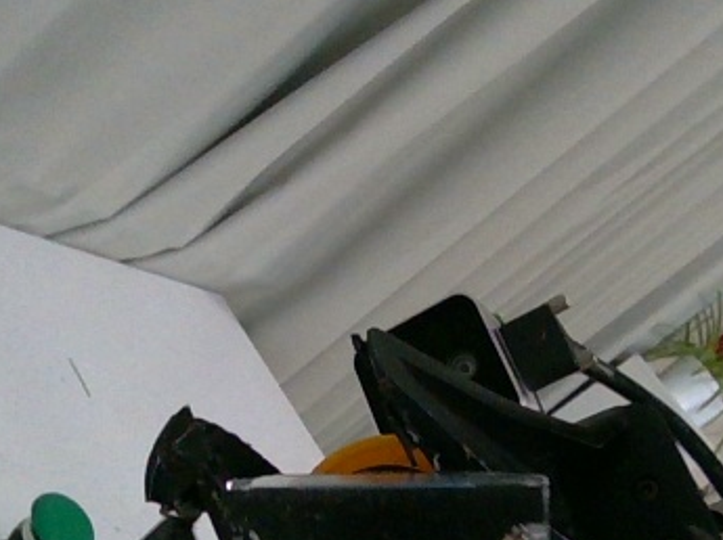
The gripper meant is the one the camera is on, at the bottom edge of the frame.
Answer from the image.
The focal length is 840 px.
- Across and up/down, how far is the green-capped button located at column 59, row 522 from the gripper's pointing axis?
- 0.154 meters left / 0.221 meters down
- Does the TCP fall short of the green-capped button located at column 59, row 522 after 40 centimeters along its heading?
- no
